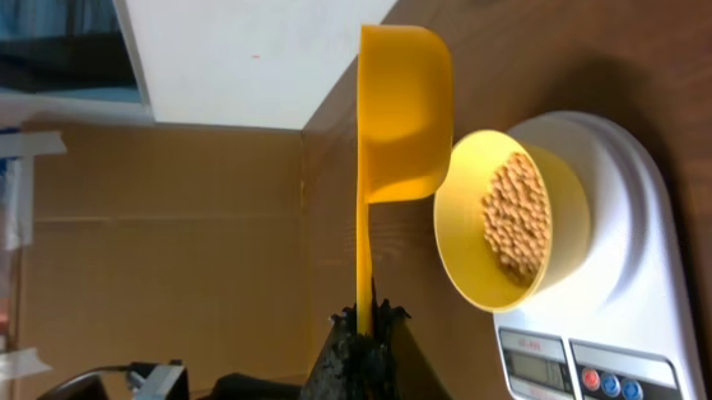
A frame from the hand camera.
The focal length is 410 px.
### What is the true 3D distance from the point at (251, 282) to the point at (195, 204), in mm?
approx. 225mm

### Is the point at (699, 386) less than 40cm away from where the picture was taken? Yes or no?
yes

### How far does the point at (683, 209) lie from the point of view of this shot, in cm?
approx. 23.6cm

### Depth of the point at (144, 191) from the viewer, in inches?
approx. 36.9in

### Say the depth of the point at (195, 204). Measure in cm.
approx. 97.0cm

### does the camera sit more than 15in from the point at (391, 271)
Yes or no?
yes

